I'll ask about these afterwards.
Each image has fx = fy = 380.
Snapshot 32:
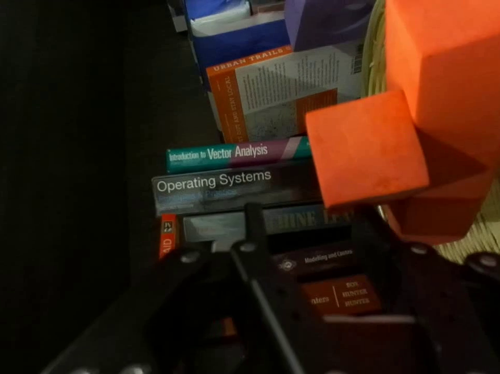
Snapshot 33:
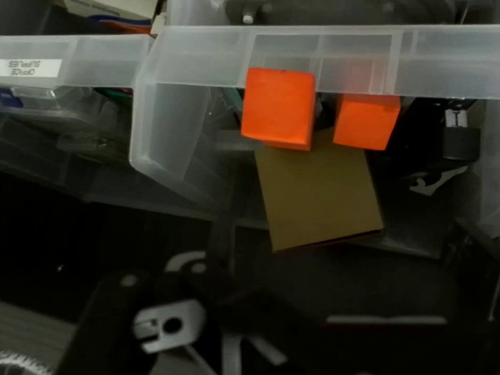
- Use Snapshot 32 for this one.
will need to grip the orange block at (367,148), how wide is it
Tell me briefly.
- For the orange block at (367,148), the width is 4 centimetres.
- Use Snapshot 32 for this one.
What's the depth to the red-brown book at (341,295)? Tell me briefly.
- The red-brown book at (341,295) appears at a camera distance of 30 centimetres.
